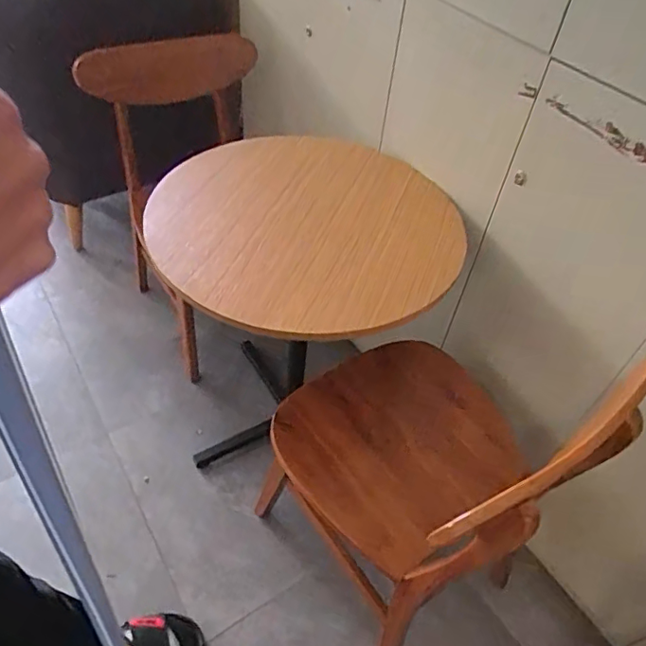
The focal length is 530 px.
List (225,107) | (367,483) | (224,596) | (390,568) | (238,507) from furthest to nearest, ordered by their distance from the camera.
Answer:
1. (225,107)
2. (238,507)
3. (224,596)
4. (367,483)
5. (390,568)

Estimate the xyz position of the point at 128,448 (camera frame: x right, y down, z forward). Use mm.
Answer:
(-534, 344, 1445)

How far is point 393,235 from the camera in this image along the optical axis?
1002 mm

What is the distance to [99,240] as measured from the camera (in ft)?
6.511

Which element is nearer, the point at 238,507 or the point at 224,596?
the point at 224,596

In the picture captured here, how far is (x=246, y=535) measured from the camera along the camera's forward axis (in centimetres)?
127.7

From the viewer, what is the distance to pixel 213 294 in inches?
32.33

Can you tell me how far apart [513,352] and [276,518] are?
703mm

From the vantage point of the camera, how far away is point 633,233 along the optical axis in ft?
2.634

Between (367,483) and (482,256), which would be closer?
(367,483)

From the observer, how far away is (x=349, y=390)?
1099 millimetres

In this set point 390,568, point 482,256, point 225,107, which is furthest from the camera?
point 225,107

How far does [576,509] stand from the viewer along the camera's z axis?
40.24 inches

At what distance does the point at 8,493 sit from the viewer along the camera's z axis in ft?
4.600

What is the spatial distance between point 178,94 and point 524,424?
1310mm

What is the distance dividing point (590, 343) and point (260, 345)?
39.43 inches

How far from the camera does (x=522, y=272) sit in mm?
1027

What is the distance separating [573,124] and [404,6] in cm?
47.6

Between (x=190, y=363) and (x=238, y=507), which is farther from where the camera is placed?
(x=190, y=363)

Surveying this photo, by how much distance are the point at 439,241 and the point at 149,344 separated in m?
1.081

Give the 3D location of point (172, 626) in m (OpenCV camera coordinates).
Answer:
(-0.320, 0.646, 1.121)

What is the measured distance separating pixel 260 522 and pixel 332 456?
1.369 feet

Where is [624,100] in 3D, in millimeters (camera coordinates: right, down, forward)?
(388, -285, 677)
